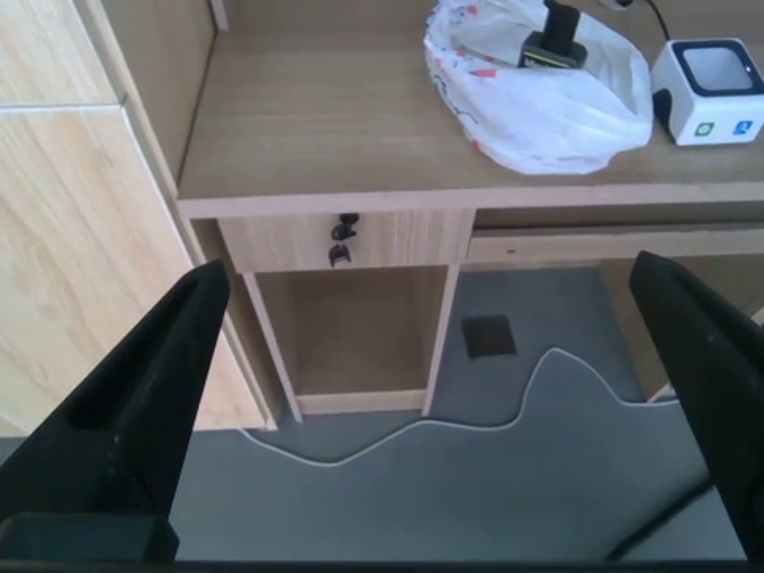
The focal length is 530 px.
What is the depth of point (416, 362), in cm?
105.7
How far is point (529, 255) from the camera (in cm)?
67.7
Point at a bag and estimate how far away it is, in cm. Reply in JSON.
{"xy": [549, 120], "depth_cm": 52.9}
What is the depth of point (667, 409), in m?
1.17
